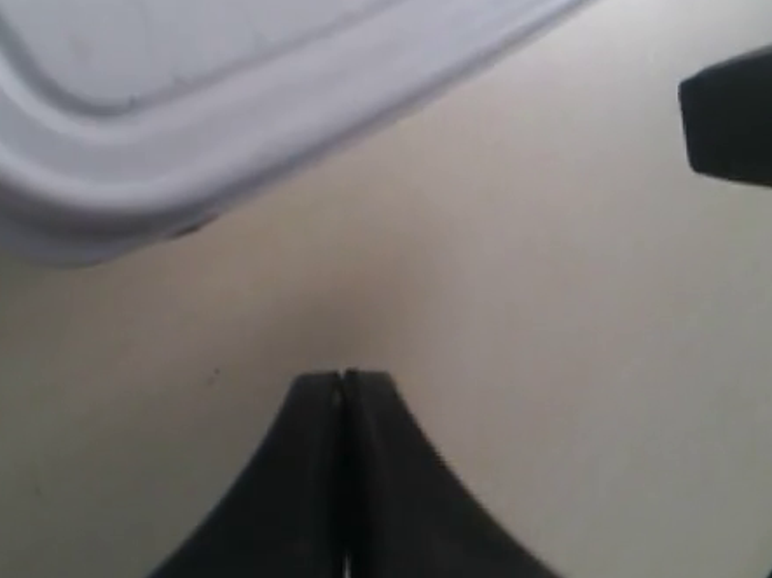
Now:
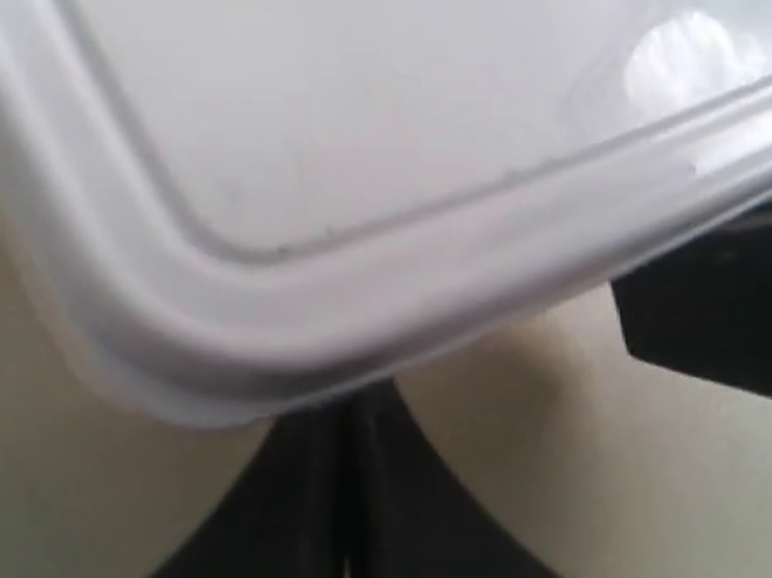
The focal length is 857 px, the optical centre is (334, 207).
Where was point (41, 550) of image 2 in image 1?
out of view
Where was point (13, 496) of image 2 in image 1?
out of view
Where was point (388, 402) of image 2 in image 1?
on the gripper
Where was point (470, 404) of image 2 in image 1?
out of view
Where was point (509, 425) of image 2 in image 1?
out of view
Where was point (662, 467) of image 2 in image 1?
out of view
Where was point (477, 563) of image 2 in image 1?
on the gripper
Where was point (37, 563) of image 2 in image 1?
out of view
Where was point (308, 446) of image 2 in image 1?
on the gripper
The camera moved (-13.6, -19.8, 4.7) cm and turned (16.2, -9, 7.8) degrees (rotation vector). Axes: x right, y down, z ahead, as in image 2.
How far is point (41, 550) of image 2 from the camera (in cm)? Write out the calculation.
Same point in image 1: out of view, so can't triangulate
Depth ≈ 14.1 cm
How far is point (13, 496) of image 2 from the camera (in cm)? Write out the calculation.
Same point in image 1: out of view, so can't triangulate
Depth ≈ 14.2 cm
